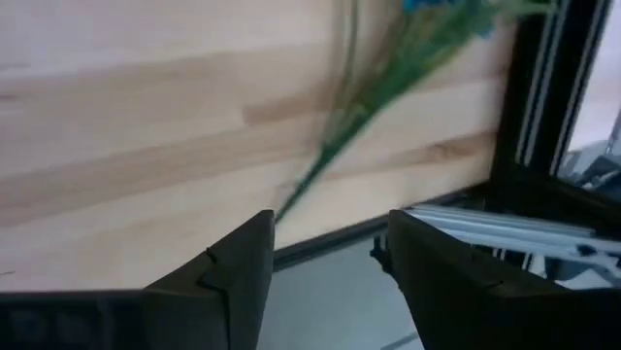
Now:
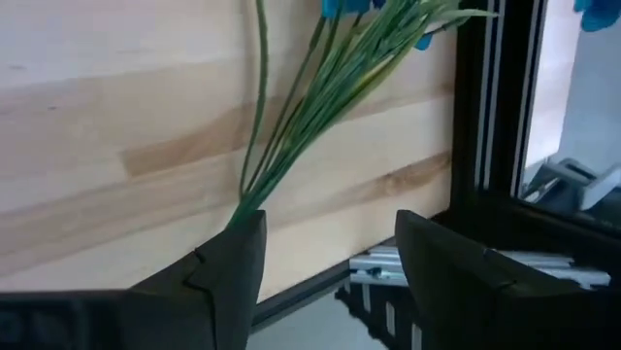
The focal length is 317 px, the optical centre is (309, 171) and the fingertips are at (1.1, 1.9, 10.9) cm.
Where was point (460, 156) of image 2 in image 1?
[504, 134]
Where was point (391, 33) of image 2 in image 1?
[458, 27]
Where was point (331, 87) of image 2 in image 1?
[403, 66]
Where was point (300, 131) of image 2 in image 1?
[375, 101]
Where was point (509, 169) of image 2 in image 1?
[551, 151]
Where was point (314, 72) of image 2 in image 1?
[390, 53]
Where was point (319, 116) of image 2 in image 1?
[392, 89]
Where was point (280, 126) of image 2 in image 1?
[358, 97]
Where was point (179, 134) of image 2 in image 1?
[282, 96]
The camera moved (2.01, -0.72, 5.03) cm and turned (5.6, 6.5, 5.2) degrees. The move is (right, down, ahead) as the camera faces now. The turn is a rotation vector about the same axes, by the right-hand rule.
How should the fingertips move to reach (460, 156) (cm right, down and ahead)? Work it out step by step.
Match in image 1: (504, 134)
Lens distortion: small
Corrected for the turn = (504, 134) rotated by (-5.6, -6.5, -5.2) degrees = (454, 152)
Shift in x = 454 - 460 = -6 px, too small to triangulate
Depth by eye ≈ 26.1 cm
Right of the camera = (x - centre x) · depth / focal length = (460 - 309) · 26.1 / 317 = 12.4 cm
Down from the camera = (y - centre y) · depth / focal length = (156 - 171) · 26.1 / 317 = -1.2 cm
Offset = (right, down, depth) - fingertips = (12.4, -1.2, 26.1) - (1.1, 1.9, 10.9) = (11.3, -3.1, 15.2) cm
Between the fingers? no
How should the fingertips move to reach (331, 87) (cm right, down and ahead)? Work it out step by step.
Match in image 1: (403, 66)
Lens distortion: small
Corrected for the turn = (403, 66) rotated by (-5.6, -6.5, -5.2) degrees = (355, 96)
Shift in x = 355 - 331 = 24 px
Pixels from centre = 355 - 309 = 46 px
Depth = (focal length · move right - pixels from centre · move ahead) / shift = (317 · 2.01 - 46 · 5.03) / 24 = (637.17 - 231.38) / 24 = 405.79 / 24 = 16.9 cm
Right of the camera = (x - centre x) · depth / focal length = (331 - 309) · 16.9 / 317 = 1.2 cm
Down from the camera = (y - centre y) · depth / focal length = (87 - 171) · 16.9 / 317 = -4.5 cm
Offset = (right, down, depth) - fingertips = (1.2, -4.5, 16.9) - (1.1, 1.9, 10.9) = (0.1, -6.4, 6.0) cm
Between the fingers? no
